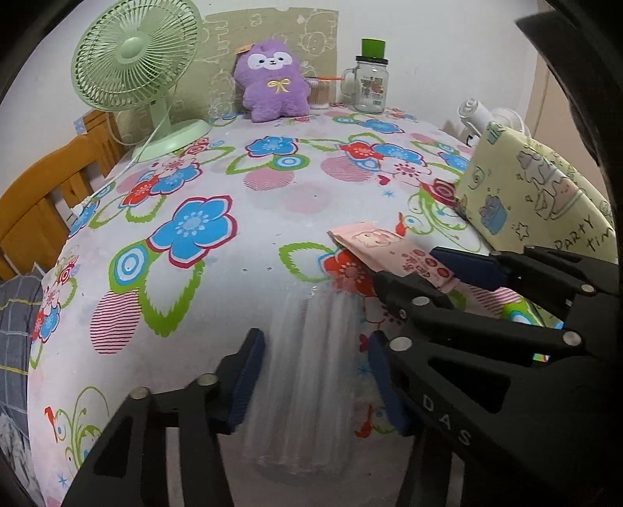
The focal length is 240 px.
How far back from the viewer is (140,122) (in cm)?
37.3

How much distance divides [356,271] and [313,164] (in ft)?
0.53

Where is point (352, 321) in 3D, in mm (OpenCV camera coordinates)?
(22, 28, 135)

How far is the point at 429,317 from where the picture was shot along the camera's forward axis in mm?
78

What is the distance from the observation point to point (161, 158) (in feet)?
1.02

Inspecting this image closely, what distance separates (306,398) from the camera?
108 millimetres

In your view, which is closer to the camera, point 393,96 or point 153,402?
point 153,402

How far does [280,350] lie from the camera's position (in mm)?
124

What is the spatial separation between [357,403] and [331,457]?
0.03m

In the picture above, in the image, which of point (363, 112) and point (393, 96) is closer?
point (363, 112)

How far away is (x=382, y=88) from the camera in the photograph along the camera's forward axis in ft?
1.31

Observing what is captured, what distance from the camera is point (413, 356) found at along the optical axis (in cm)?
6.4

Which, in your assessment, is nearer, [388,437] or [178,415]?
[178,415]

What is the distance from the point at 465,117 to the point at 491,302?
72.3cm

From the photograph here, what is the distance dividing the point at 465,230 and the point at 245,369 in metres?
0.21

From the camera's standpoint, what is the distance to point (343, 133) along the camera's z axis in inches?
13.10

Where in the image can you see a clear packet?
(308, 371)

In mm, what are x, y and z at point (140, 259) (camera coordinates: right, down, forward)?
(-148, -11, 165)
